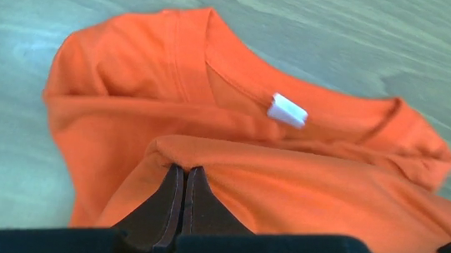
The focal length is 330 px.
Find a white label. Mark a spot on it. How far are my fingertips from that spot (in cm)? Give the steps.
Where the fingertips would meet: at (188, 174), depth ≈ 14.9 cm
White label: at (284, 110), depth ≈ 23.4 cm
Forward = object depth − fingertip depth = 23.4 − 14.9 = 8.5 cm
Right of the fingertips ≈ 6.5 cm
Down from the fingertips ≈ -3.5 cm
Straight-line distance = √(forward² + right² + down²) = √(8.5² + 6.5² + (-3.5)²) = 11.3 cm
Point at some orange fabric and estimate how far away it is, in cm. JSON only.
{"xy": [148, 91], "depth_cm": 22.1}
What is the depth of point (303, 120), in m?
0.24
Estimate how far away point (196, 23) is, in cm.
21.9
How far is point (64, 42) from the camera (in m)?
0.20
